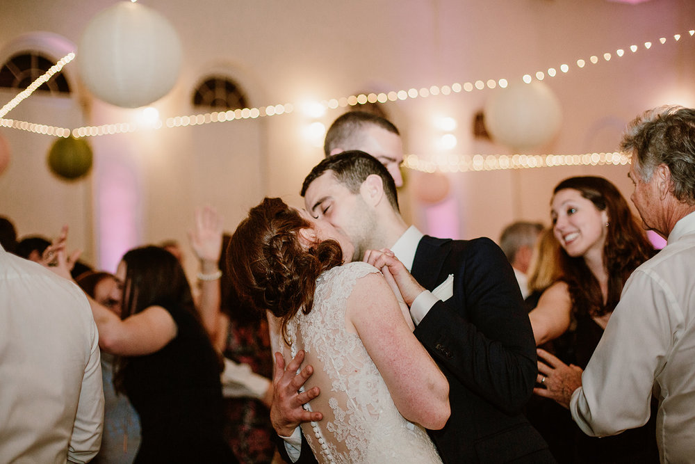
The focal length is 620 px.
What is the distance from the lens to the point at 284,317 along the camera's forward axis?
157 centimetres

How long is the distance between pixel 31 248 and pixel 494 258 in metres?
2.60

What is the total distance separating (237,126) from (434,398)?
18.7 feet

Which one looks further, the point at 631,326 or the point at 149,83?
the point at 149,83

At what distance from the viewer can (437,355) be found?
1480 millimetres

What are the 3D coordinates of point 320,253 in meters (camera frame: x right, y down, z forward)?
(-0.07, 0.05, 1.56)

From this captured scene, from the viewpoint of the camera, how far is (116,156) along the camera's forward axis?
19.7ft

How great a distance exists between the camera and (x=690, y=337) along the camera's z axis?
1487mm

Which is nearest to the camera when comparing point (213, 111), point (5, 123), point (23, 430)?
point (23, 430)

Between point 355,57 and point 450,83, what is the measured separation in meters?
1.39

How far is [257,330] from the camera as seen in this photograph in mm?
3303

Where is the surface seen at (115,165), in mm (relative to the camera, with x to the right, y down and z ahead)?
(-2231, -635, 5984)

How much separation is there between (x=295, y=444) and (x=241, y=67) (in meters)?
5.56

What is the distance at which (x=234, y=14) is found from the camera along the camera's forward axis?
6516 mm

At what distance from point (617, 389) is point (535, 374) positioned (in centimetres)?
22

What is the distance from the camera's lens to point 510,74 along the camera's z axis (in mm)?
8102

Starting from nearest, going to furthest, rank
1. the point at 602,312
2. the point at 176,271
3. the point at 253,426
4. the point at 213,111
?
1. the point at 602,312
2. the point at 176,271
3. the point at 253,426
4. the point at 213,111

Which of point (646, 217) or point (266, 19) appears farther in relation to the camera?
point (266, 19)

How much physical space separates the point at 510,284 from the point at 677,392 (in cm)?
48

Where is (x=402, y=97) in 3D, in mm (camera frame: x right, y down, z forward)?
(651, -1609, 7422)

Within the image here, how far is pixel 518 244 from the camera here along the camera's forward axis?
13.9ft

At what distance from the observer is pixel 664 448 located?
1.58m

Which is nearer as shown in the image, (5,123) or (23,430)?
(23,430)
